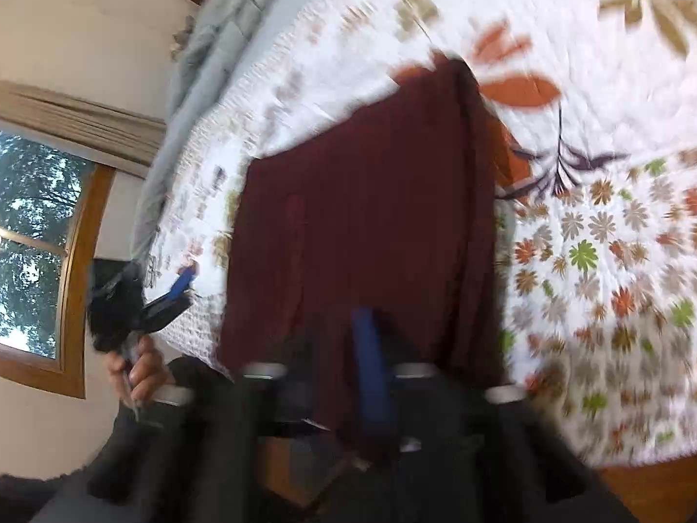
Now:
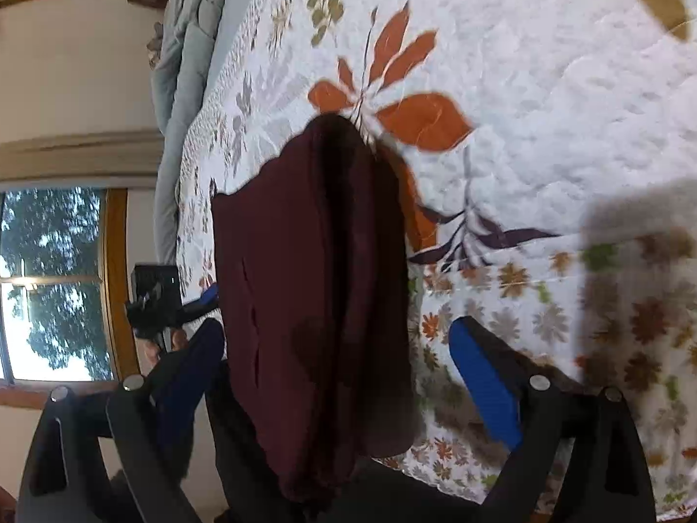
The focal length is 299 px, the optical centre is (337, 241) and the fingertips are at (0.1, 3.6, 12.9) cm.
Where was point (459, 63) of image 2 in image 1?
[550, 56]
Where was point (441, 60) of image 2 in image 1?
[536, 53]
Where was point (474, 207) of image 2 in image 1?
[566, 144]
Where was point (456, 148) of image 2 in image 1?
[551, 106]
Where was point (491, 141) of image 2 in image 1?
[577, 101]
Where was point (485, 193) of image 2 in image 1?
[574, 133]
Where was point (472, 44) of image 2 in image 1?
[560, 46]
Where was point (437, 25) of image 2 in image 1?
[532, 32]
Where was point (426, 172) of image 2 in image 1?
[523, 124]
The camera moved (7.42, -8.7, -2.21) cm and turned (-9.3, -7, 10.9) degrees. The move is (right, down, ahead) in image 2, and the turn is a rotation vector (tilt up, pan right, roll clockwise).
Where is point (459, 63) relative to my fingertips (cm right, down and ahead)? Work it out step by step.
In image 1: (550, 56)
Lens distortion: too large to triangulate
Depth by eye ≈ 12.1 cm
Right of the camera ≈ 6.1 cm
Down from the camera ≈ -8.9 cm
Offset = (right, down, depth) - fingertips = (6.1, -8.9, 12.1) - (0.1, 3.6, 12.9) = (6.0, -12.5, -0.8) cm
Between the fingers? no
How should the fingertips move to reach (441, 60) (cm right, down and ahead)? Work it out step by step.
In image 1: (536, 53)
Lens distortion: too large to triangulate
Depth by eye ≈ 12.9 cm
Right of the camera ≈ 5.4 cm
Down from the camera ≈ -9.5 cm
Offset = (right, down, depth) - fingertips = (5.4, -9.5, 12.9) - (0.1, 3.6, 12.9) = (5.3, -13.1, 0.0) cm
Between the fingers? no
